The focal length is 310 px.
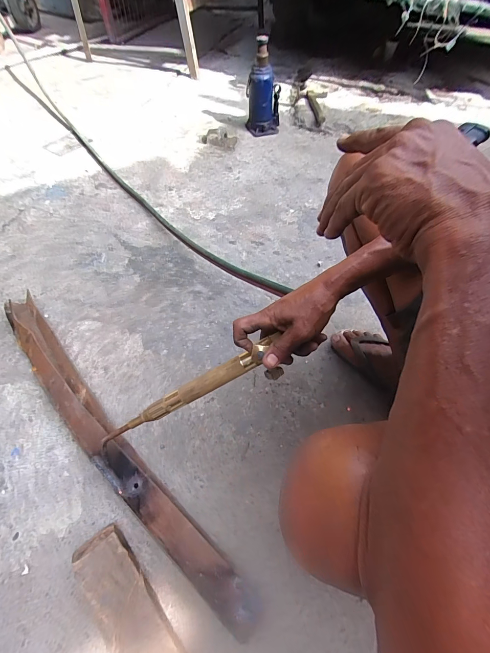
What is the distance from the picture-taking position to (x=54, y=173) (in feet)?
3.462

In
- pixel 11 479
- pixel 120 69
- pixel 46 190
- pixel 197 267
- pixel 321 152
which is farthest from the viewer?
pixel 120 69

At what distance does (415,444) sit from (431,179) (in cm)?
14.5

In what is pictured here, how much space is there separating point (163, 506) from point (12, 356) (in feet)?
1.563

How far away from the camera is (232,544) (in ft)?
1.557

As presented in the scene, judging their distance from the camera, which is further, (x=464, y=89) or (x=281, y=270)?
(x=464, y=89)

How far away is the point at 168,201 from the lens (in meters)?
0.995

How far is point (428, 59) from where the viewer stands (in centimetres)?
143.9

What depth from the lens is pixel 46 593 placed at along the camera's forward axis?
432 millimetres

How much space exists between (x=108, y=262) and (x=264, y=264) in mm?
420

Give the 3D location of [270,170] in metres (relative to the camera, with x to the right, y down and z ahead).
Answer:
(0.091, -0.558, 1.129)

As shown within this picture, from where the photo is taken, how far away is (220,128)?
129.2 cm

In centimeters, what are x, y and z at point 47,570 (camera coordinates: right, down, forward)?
(-29.9, 37.2, 44.8)

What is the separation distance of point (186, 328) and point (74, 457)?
33.4 cm

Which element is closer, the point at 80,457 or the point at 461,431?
the point at 461,431

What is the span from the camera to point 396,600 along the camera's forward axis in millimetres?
135

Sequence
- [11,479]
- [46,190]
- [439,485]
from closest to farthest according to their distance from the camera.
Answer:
[439,485] → [11,479] → [46,190]

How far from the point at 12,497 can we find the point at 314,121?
62.56 inches

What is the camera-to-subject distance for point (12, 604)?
42.4 centimetres

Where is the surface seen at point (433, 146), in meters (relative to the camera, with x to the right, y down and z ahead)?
(0.111, -0.105, 0.186)

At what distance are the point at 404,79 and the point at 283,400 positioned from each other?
1730 mm

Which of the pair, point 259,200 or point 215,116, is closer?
point 259,200

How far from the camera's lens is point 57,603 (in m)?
0.426
